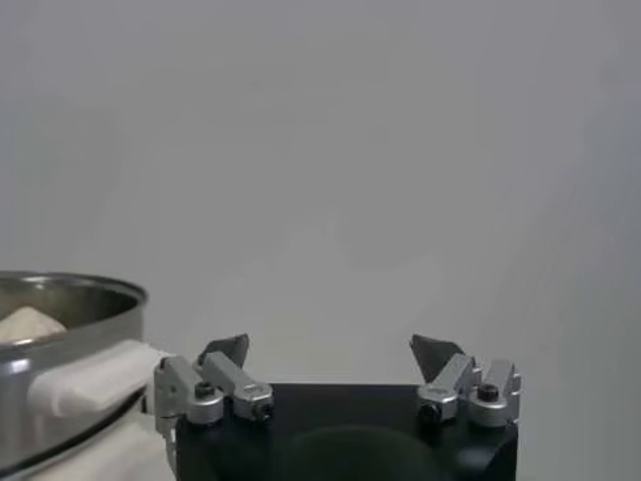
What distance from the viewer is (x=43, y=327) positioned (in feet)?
1.259

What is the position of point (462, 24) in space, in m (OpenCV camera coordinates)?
(0.164, -0.250, 0.496)

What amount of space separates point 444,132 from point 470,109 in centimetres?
3.7

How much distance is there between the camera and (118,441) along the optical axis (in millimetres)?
281

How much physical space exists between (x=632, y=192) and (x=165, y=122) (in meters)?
0.573

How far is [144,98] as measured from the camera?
1.974 feet

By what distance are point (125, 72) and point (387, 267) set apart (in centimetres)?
46.4

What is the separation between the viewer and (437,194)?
19.46 inches

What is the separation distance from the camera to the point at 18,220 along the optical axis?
655 mm

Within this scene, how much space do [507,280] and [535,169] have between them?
0.409ft

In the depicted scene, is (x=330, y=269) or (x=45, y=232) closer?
(x=330, y=269)

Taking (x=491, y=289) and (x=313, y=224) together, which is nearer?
(x=491, y=289)

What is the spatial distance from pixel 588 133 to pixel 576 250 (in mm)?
124

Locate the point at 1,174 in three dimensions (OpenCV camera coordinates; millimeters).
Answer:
(-505, -105, 662)

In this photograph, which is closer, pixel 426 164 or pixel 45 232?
pixel 426 164

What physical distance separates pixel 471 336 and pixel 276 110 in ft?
1.205

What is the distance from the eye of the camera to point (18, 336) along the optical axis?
0.367m

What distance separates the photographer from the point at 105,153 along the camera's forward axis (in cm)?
61.7

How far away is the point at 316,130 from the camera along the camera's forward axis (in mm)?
539

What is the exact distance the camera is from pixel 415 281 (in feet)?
1.661

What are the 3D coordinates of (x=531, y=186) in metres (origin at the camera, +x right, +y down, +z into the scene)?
(0.230, -0.059, 0.468)
